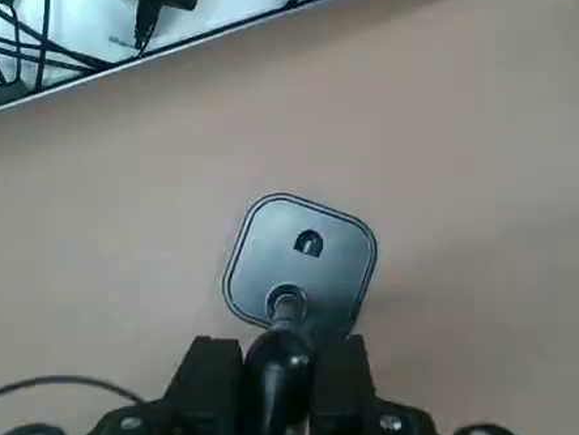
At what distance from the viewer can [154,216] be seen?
1.573 feet

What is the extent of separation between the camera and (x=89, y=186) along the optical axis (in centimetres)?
48.3

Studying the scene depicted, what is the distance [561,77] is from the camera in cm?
49.1

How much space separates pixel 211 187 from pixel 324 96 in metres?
0.141

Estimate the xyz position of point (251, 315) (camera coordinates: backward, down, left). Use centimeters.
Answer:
(-45.6, 8.7, 3.3)

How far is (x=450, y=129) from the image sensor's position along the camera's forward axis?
1.594ft

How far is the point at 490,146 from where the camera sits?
0.484 metres

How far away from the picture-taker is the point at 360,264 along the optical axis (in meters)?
0.455

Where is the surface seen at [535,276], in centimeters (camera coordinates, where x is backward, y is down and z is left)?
(-47.2, 5.6, -23.4)

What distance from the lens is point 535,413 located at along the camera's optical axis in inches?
18.07

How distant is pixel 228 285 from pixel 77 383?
162mm

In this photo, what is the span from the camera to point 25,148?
0.487 meters

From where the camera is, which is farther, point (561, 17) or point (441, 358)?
point (561, 17)

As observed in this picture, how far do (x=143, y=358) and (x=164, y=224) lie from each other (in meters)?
0.123

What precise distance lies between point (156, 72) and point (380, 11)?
23.2 cm

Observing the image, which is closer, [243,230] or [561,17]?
[243,230]

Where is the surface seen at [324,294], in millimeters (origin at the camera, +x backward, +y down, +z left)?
(-454, 69, -32)

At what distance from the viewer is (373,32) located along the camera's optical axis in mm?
497

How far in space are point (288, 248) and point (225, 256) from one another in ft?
0.201

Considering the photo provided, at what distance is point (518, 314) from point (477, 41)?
0.272 metres
